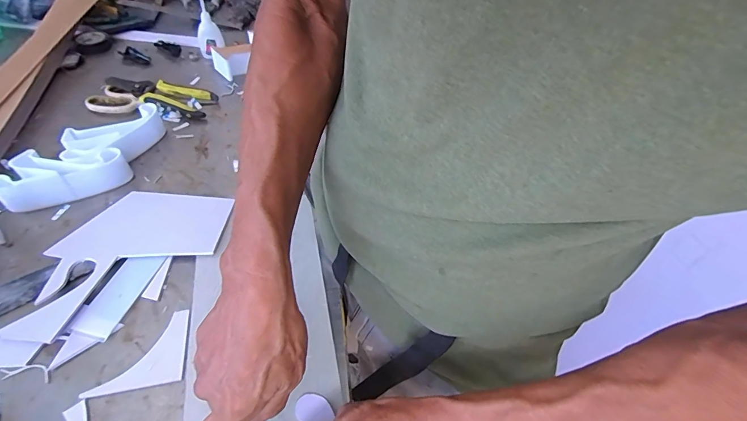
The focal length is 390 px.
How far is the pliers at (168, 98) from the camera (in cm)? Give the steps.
Edge pixels: (106, 78), (217, 103)
Real span parallel to the image plane ≈ 18.4 cm
Span in the image = √((217 − 106)² + (103 − 78)²) = 114 px
Distance from the camera = focal length × real span / span in the image = 390 × 18.4 / 114 = 62.9 cm
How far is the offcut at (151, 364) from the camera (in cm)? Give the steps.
Edge pixels: (86, 398), (188, 310)
Real span parallel to the image plane ≈ 13.0 cm
Span in the image = √((188 − 86)² + (398 − 310)²) = 135 px
Distance from the camera = focal length × real span / span in the image = 390 × 13.0 / 135 = 37.6 cm
